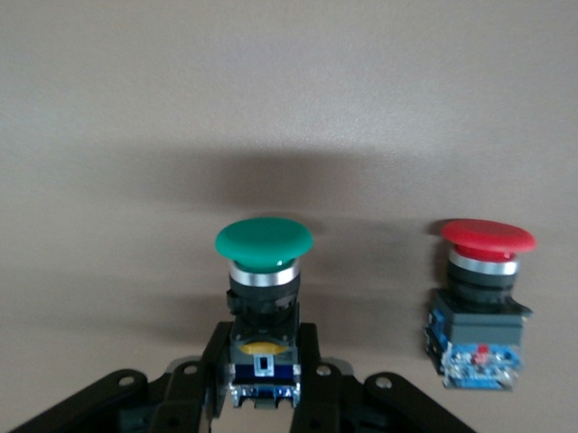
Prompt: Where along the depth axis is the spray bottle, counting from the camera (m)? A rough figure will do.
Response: I can't tell, because I don't see any spray bottle.

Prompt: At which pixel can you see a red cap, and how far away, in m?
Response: x=489, y=235, 0.15 m

